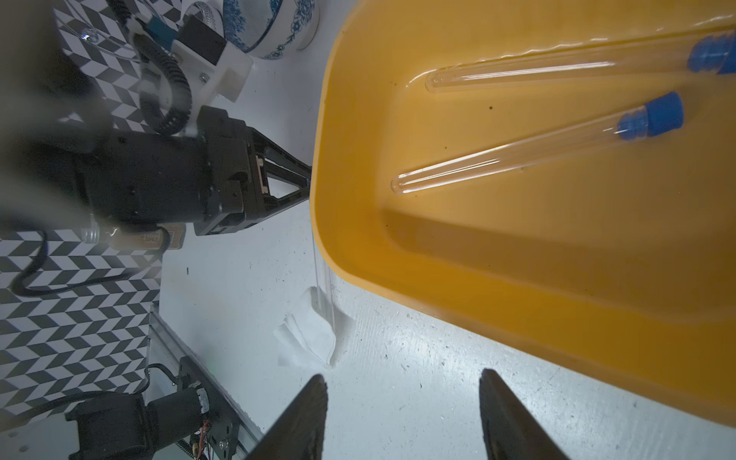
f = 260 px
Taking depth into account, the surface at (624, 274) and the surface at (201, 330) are 0.52 m apart.
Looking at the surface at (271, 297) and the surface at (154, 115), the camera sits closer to the surface at (154, 115).
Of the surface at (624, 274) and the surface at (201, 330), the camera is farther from the surface at (201, 330).
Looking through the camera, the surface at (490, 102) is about 0.17 m away.
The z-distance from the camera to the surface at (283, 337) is 0.29 m.
